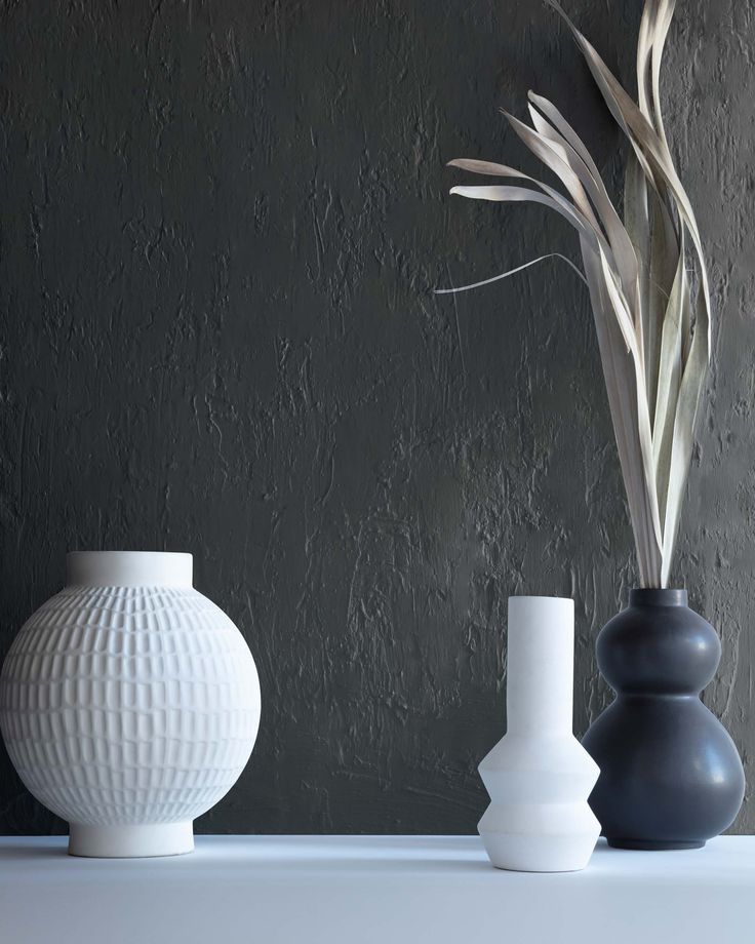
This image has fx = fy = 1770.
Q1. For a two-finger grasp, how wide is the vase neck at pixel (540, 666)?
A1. ~0.06 m

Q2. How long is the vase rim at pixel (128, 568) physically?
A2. ~0.12 m

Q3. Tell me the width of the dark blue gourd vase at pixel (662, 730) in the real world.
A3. ~0.13 m

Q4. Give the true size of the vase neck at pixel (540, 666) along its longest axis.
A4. ~0.12 m

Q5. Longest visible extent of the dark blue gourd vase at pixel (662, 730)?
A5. ~0.24 m

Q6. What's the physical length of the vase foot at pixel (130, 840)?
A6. ~0.11 m

